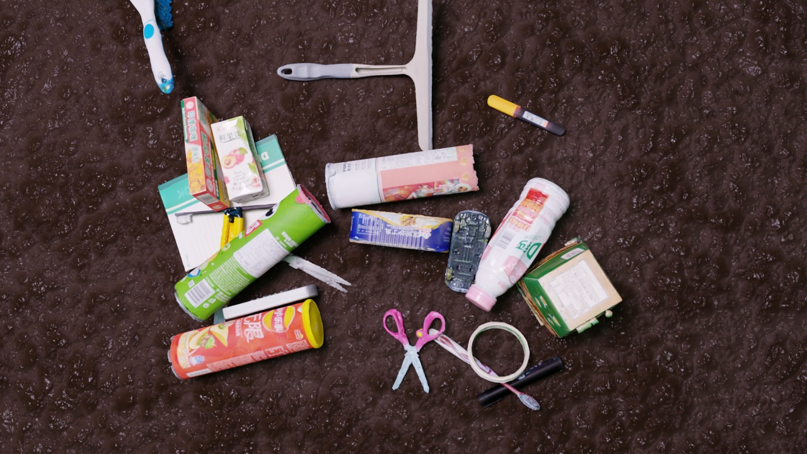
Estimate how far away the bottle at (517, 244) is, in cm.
81.0
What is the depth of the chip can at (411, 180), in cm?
84.7
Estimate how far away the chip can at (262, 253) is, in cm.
83.4
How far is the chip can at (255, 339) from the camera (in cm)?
84.9
